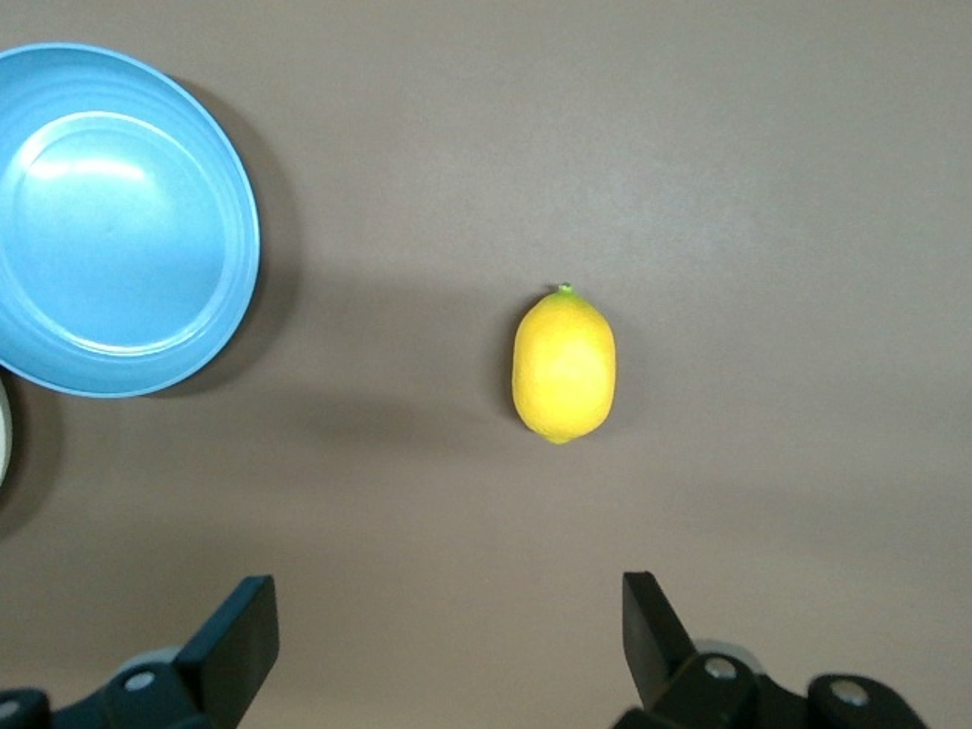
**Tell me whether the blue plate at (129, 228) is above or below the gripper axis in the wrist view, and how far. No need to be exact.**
Up 12 cm.

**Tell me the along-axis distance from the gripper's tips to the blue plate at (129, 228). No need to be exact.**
21 cm.

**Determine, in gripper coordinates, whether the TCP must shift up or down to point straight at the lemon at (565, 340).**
Up.

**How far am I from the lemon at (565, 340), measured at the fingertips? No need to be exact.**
18 cm.

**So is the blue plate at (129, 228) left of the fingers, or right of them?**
Left.

